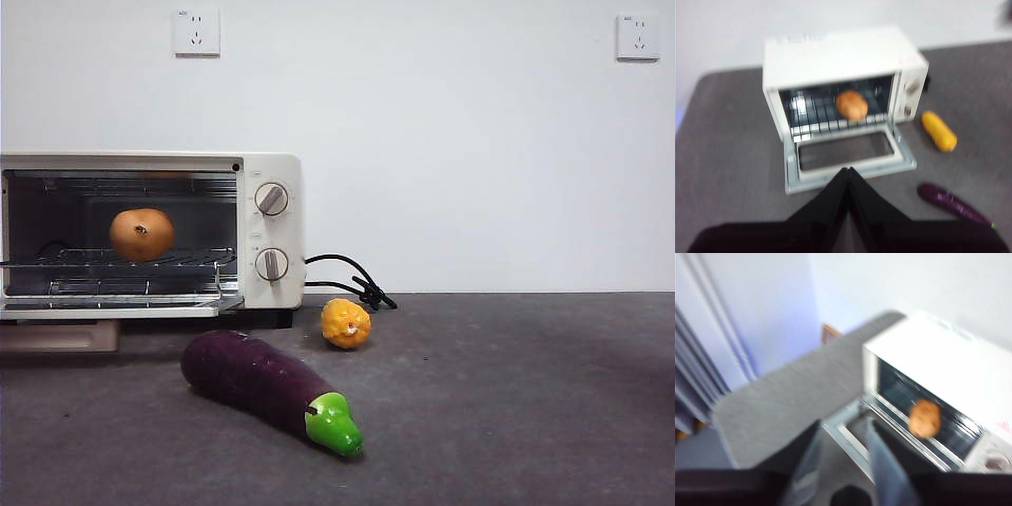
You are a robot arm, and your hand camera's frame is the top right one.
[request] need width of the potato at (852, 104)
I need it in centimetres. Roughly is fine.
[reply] 8 cm
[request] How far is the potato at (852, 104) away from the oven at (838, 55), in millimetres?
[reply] 119 mm
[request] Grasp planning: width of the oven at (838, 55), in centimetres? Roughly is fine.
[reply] 36 cm
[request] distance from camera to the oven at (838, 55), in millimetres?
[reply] 551 mm
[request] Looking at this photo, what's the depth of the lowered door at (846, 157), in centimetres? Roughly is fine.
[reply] 61 cm
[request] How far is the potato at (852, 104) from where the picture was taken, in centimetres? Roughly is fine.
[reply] 54 cm
